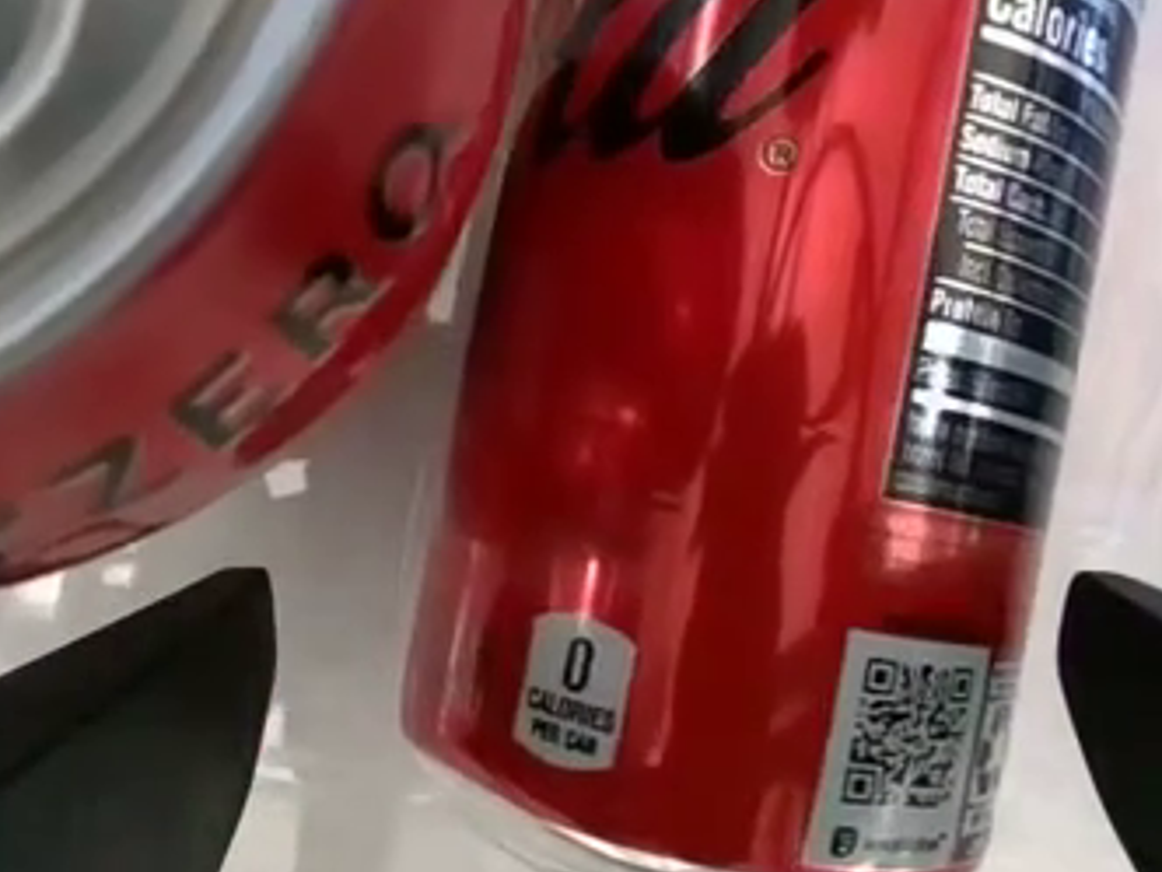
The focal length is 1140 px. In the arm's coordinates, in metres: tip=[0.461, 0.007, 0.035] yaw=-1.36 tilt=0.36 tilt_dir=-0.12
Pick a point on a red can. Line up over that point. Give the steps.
Red can: at (715, 660)
Spot straight below the gripper: (633, 626)
Error right in the picture ≈ 0.002 m
Error up in the picture ≈ 0.002 m
Picture right, in the arm's axes = (cos(yaw), sin(yaw)) = (cos(-1.36), sin(-1.36)) = (0.209, -0.978)
Picture up, in the arm's axes = (-sin(yaw), cos(yaw)) = (0.978, 0.209)
Move = error right · picture right + error up · picture up = 0.002 · (0.209, -0.978) + 0.002 · (0.978, 0.209) = (0.002, -0.002) m
Target = tip + move = (0.461, 0.007) + (0.002, -0.002) = (0.463, 0.005) m
Distance to move = √(0.002² + (-0.002)²) = 0.003 m
Lined up before the move (within 0.02 m)? 0.003 < 0.02, so yes
